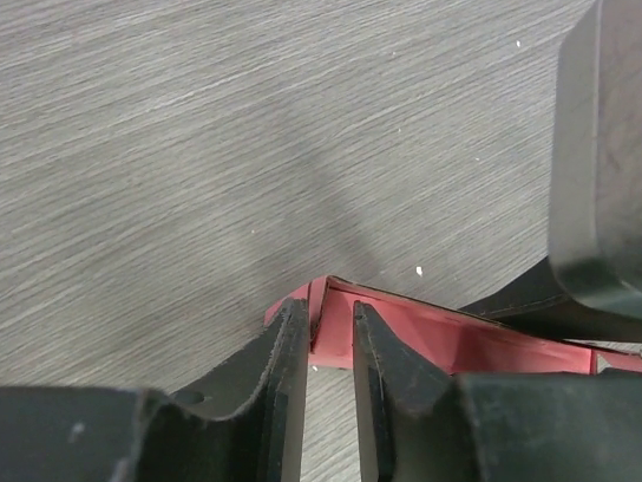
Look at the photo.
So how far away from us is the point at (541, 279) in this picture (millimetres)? Approx. 140 mm.
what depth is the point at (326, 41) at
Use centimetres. Approx. 27.4 cm.
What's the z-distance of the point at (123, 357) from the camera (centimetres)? Approx. 22.0 cm.
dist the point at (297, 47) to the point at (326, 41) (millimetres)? Approx. 18 mm.
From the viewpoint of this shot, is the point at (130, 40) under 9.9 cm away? No.
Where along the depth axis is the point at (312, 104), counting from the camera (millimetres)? Approx. 265 mm.
